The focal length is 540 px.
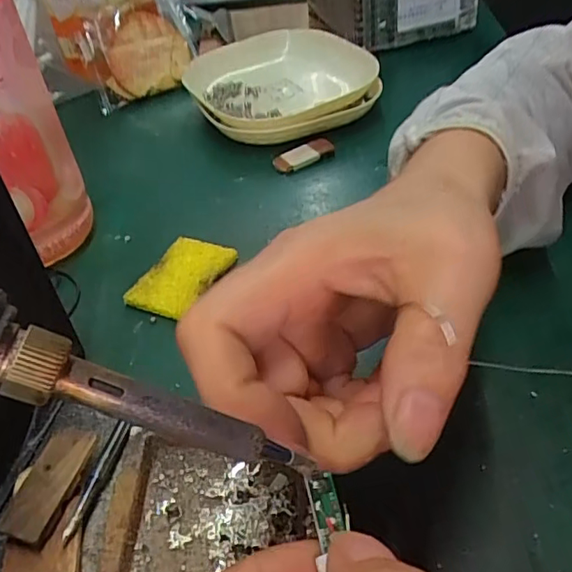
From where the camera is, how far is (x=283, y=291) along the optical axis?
149mm

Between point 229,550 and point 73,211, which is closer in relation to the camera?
point 229,550

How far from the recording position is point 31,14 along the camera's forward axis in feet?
1.598

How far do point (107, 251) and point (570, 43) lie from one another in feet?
0.943

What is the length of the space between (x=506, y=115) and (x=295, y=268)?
0.143m

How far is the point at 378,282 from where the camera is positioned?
0.157 meters

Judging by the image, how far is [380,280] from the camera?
0.157 meters

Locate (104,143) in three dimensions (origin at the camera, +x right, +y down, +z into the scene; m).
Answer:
(-0.142, -0.112, 0.423)

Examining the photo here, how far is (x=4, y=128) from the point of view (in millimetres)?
263

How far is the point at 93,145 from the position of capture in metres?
0.416

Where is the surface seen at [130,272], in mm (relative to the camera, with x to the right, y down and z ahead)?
(-93, -8, 323)

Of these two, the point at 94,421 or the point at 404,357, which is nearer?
the point at 404,357

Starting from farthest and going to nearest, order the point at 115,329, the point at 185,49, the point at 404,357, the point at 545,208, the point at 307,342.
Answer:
the point at 185,49
the point at 115,329
the point at 545,208
the point at 307,342
the point at 404,357

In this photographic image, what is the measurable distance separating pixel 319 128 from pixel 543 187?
196 mm

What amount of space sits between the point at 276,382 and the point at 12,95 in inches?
7.97

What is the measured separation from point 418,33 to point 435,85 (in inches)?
2.09

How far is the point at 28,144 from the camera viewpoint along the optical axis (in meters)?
0.273

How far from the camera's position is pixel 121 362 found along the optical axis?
0.851 ft

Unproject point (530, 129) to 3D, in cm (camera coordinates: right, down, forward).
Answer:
(10.8, -6.9, 23.8)

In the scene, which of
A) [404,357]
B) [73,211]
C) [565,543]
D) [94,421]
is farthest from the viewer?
[73,211]

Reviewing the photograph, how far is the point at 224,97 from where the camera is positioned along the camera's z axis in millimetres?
439

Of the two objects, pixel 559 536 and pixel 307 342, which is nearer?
pixel 307 342

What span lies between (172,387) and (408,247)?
139 mm
